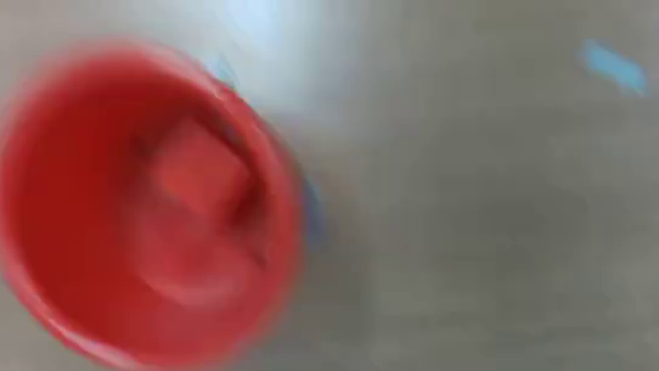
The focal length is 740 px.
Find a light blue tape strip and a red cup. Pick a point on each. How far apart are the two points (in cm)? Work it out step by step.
Light blue tape strip: pixel (601, 60), depth ≈ 27.6 cm
Red cup: pixel (147, 285), depth ≈ 30.0 cm
Difference in the image plane ≈ 19.3 cm
Depth difference = 30.0 - 27.6 = 2.4 cm
Total distance = √(difference in the image plane² + depth difference²) = √(19.3² + 2.4²) = 19.4 cm
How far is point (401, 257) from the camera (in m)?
0.297
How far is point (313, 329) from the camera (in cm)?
30.6
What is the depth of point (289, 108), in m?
0.288
